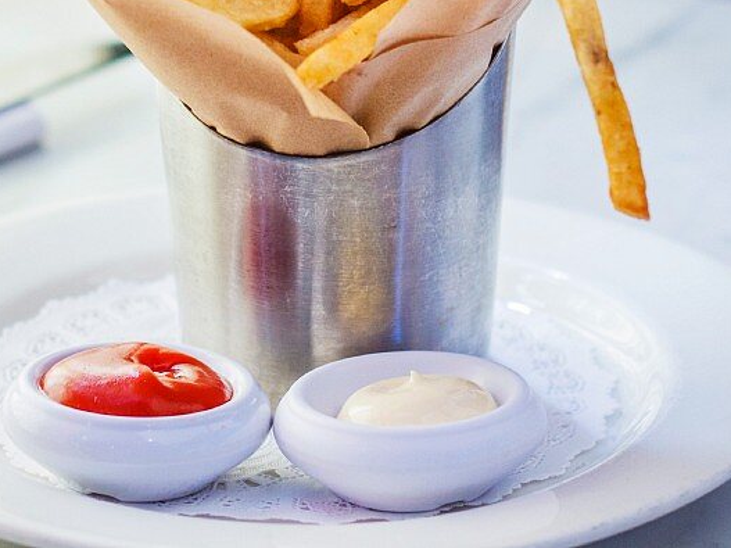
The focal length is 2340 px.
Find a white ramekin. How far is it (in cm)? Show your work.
Location: (408, 450)
Opposite edges: (273, 434), (545, 430)
Span in pixels = sqrt((545 - 273)^2 + (434 - 430)^2) = 272 px
Real span ≈ 6.0 cm
Depth = focal length * real span / span in pixels = 2340 * 6.0 / 272 = 51.6 cm
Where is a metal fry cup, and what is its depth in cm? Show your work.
Location: (339, 240)
Opposite edges: (178, 271), (498, 210)
Span in pixels = sqrt((498 - 178)^2 + (271 - 210)^2) = 326 px
Real span ≈ 7.9 cm
Depth = focal length * real span / span in pixels = 2340 * 7.9 / 326 = 56.7 cm
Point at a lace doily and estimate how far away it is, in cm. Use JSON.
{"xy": [268, 465], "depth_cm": 55.1}
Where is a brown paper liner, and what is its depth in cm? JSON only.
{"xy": [214, 43], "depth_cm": 52.6}
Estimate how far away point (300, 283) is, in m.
0.562
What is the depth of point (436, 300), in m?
0.570
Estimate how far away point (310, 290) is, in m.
0.562
